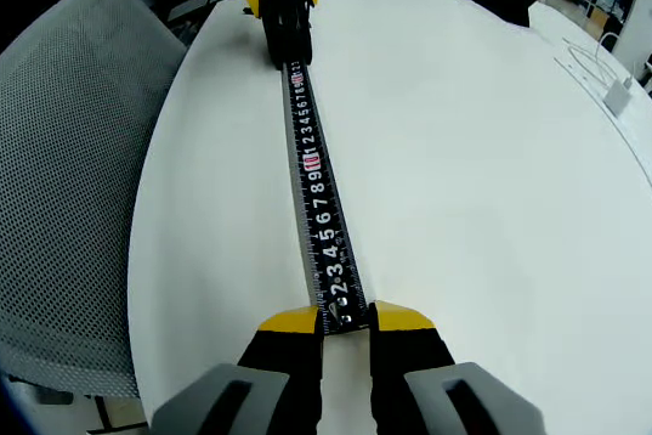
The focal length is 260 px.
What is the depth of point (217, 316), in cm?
12.4
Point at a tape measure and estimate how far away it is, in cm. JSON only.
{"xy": [327, 252], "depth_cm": 13.5}
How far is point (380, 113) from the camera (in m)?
0.201
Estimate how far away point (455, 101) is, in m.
0.210
